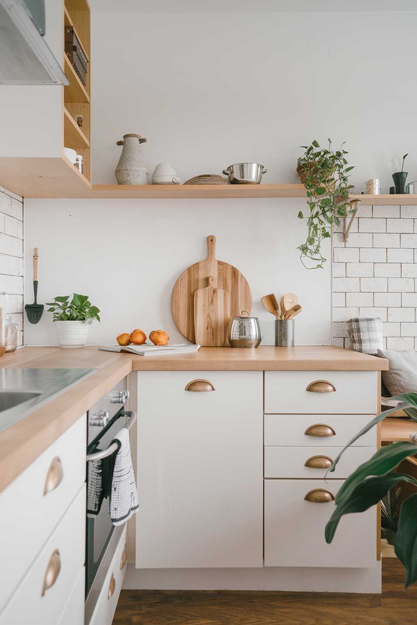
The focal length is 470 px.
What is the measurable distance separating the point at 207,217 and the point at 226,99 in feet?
2.13

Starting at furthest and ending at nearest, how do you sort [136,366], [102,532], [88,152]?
[88,152] → [136,366] → [102,532]

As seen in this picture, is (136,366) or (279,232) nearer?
(136,366)

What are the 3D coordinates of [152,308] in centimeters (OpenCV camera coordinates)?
(-30, -2, 251)

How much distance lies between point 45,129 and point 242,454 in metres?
1.46

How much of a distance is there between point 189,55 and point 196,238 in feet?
3.23

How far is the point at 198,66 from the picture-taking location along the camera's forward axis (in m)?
2.53

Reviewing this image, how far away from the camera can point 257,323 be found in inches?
91.8

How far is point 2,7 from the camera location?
1028 mm

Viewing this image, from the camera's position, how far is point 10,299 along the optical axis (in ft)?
7.56

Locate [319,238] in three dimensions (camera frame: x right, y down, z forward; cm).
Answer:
(58, -39, 246)

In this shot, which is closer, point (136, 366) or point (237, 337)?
point (136, 366)

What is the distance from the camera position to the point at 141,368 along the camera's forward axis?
1.86 m

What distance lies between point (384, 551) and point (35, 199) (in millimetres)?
2470

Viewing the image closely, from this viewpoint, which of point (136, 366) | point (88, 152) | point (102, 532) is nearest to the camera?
point (102, 532)

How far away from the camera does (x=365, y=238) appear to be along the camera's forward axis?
2.51m

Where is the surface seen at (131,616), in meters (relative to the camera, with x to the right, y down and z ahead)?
(-0.29, 1.15, 1.75)

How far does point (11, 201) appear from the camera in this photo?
232cm

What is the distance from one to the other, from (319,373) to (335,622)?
93 centimetres

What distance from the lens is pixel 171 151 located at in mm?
2522

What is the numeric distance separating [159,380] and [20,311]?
1.00 meters

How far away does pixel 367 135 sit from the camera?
2.53 meters

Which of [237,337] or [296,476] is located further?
[237,337]
